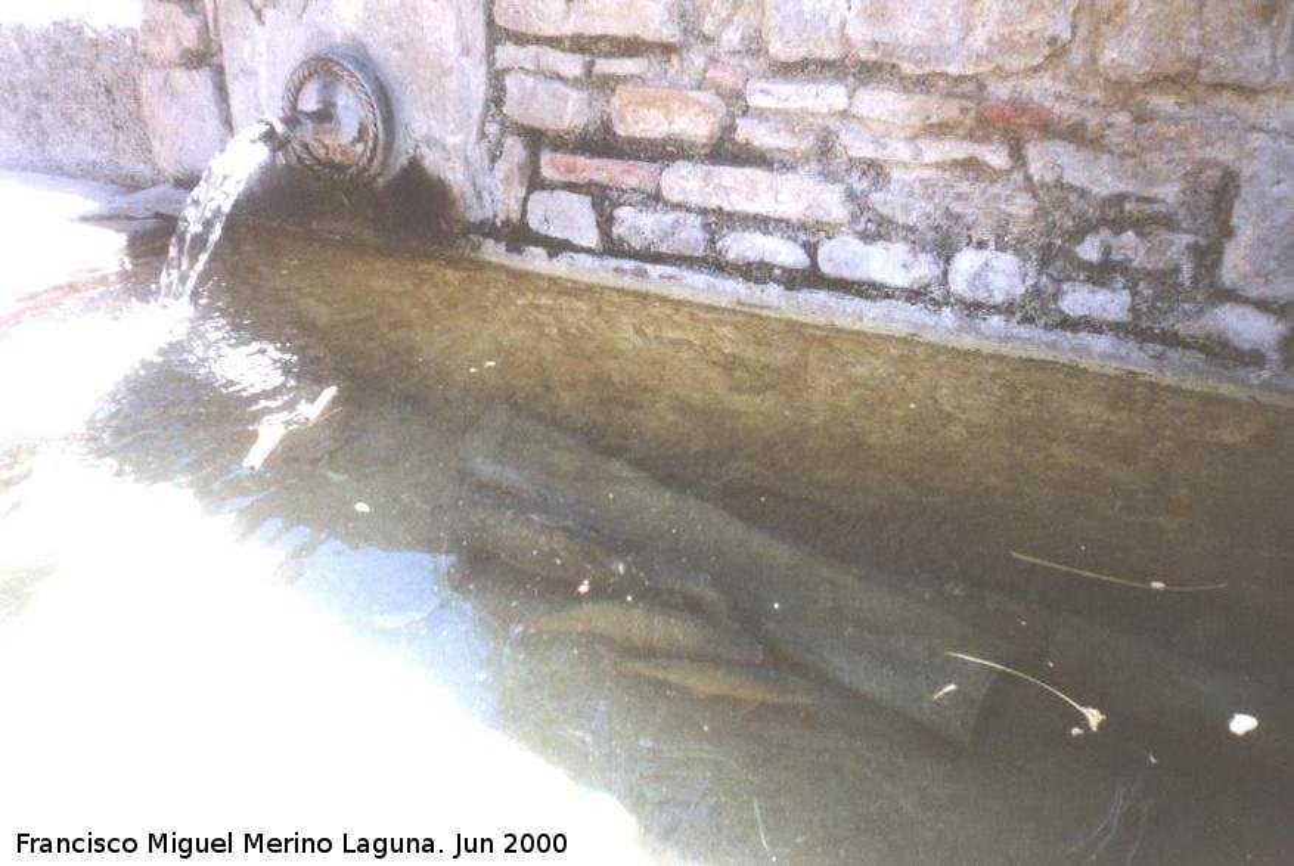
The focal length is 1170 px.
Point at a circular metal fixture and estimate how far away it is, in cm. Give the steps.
Location: (338, 117)
Opposite edges: (323, 52), (354, 183)
Apparent span = √((354 - 323)² + (183 - 52)²) = 135 px
Actual span ≈ 25.6 cm
Depth = focal length × actual span / apparent span = 1170 × 25.6 / 135 = 221.9 cm
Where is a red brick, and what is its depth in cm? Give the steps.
Location: (599, 171)
Opposite edges: (539, 164), (660, 179)
Apparent span = √((660 - 539)² + (179 - 164)²) = 122 px
Actual span ≈ 22.0 cm
Depth = focal length × actual span / apparent span = 1170 × 22.0 / 122 = 211.0 cm
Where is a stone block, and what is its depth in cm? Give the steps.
Location: (756, 192)
Opposite edges: (661, 179), (849, 205)
Apparent span = √((849 - 661)² + (205 - 179)²) = 190 px
Actual span ≈ 32.5 cm
Depth = focal length × actual span / apparent span = 1170 × 32.5 / 190 = 200.1 cm
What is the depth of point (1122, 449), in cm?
167.9
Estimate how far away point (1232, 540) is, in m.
1.500
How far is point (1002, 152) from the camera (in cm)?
184.2
